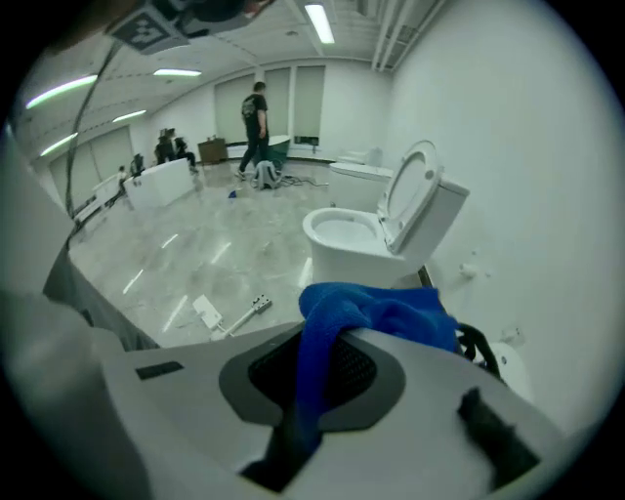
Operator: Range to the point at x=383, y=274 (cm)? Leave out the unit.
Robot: 66
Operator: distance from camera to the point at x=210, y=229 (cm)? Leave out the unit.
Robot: 127
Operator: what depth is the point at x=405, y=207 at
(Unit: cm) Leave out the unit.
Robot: 50
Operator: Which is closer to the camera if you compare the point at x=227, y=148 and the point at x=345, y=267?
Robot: point at x=345, y=267
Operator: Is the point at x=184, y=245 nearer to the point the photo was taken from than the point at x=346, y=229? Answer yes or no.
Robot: no
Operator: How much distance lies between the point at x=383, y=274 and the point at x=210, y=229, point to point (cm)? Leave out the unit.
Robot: 153
